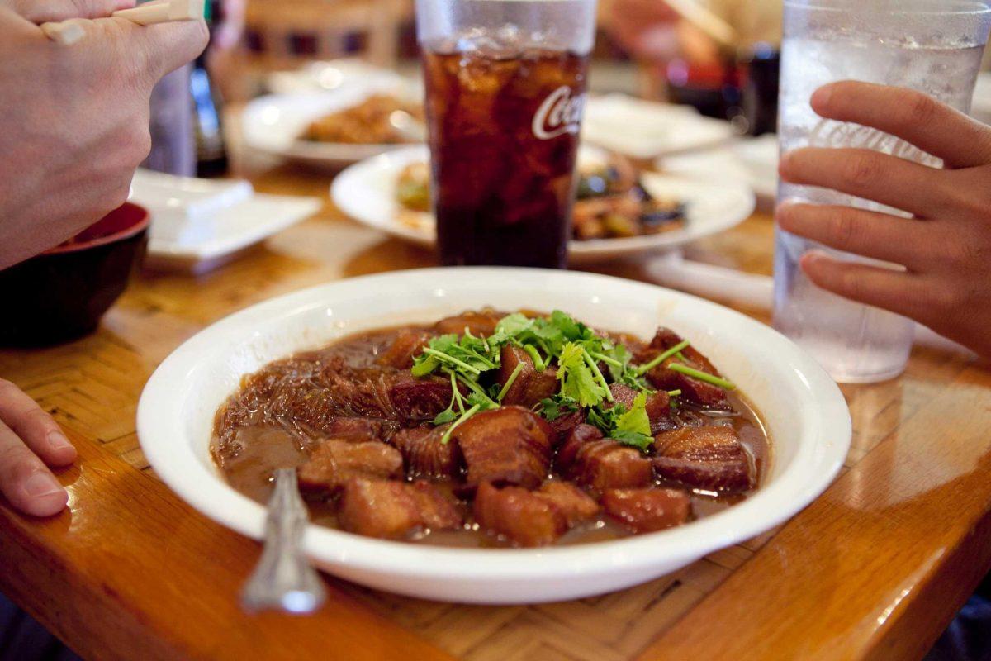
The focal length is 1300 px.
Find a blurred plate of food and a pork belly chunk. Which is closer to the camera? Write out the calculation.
Blurred plate of food: at (595, 213), depth ≈ 72.7 cm
Pork belly chunk: at (395, 508), depth ≈ 43.6 cm
Comparison: 43.6 < 72.7
Closer to the camera: pork belly chunk
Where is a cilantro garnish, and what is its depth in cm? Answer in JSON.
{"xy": [545, 352], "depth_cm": 52.2}
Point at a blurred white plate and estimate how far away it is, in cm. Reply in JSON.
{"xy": [419, 228], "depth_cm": 72.4}
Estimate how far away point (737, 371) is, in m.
0.534
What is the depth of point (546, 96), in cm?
61.3
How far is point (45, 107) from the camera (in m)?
0.450
